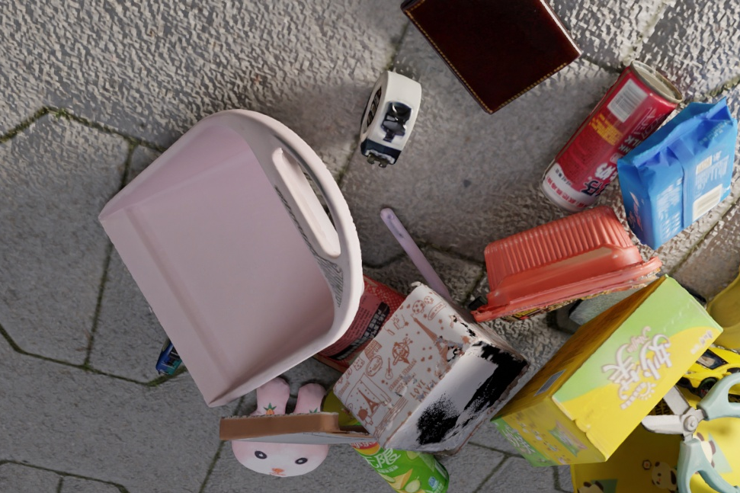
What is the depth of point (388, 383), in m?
0.614
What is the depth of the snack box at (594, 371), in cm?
65.2
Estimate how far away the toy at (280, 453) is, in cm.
87.3
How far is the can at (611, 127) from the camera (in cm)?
60.9
